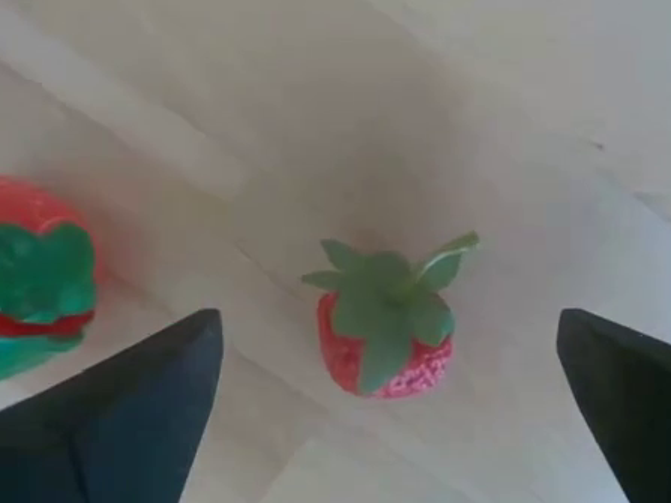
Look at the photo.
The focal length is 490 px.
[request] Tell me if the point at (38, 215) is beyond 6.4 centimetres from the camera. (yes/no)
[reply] Yes.
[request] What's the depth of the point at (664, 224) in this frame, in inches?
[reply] 4.5
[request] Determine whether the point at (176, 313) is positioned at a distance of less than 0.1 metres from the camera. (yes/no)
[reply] No.
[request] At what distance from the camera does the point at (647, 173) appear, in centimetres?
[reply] 11.1
